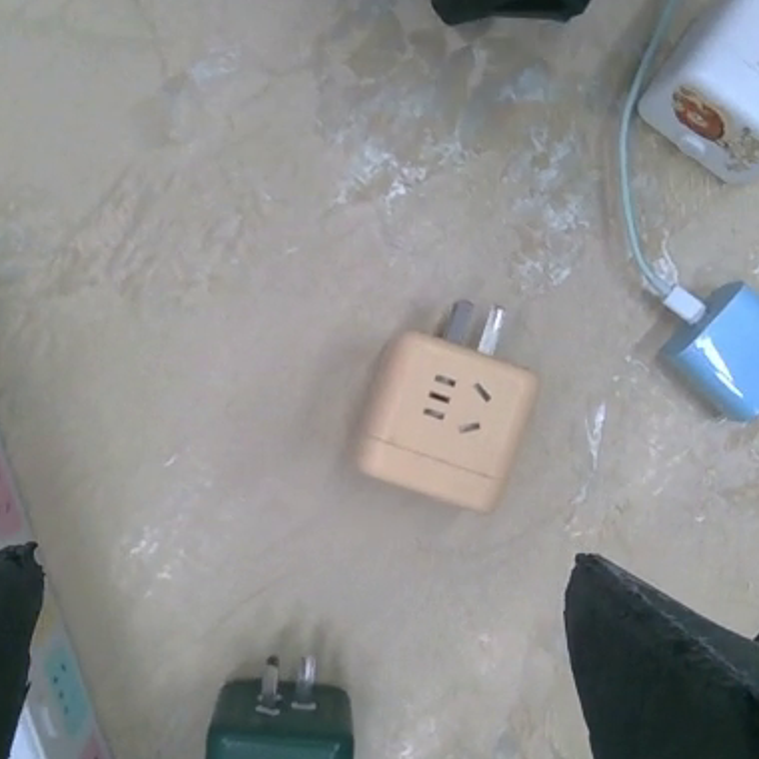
Left/right direction to push the tan cube socket at column 456, row 398 to the dark green cube socket at column 280, row 758: left.
Sliding the tan cube socket at column 456, row 398 over to the dark green cube socket at column 280, row 758 would move it in the image in this vertical direction: down.
